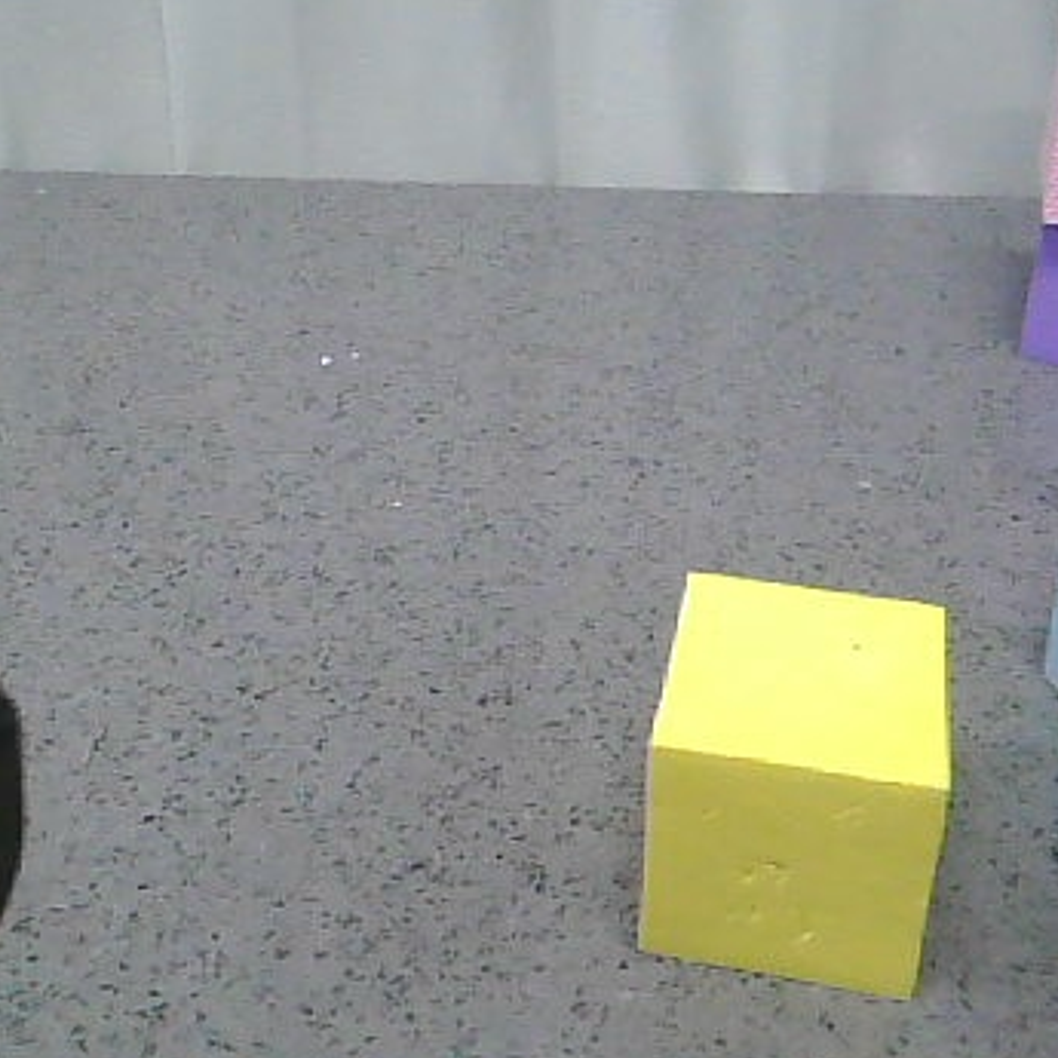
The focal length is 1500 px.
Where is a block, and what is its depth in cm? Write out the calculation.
Position in the image: (801, 722)
Edges: (771, 973), (824, 593)
Size in the image = √((824 − 771)² + (973 − 593)²) = 384 px
Actual size ≈ 8.3 cm
Distance = focal length × actual size / size in the image = 1500 × 8.3 / 384 = 32.4 cm
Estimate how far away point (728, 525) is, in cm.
48.0
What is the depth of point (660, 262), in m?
0.654
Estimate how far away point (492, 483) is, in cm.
49.9
